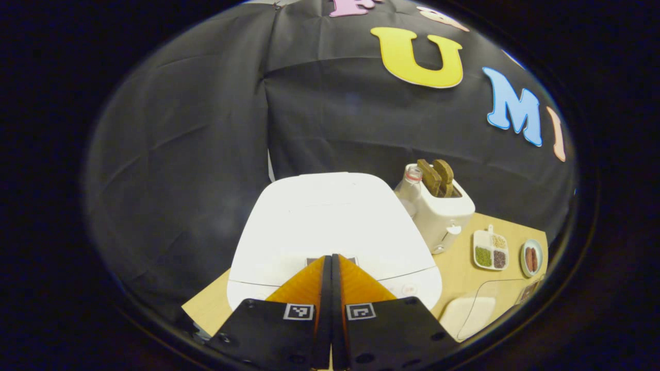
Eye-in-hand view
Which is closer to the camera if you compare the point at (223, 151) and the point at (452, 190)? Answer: point at (452, 190)
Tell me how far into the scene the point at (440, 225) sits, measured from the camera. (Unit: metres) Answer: 0.286
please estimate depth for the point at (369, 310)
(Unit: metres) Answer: 0.062
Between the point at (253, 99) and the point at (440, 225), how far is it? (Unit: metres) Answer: 0.875
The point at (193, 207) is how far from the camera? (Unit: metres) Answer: 0.516
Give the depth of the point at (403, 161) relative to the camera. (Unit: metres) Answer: 0.582
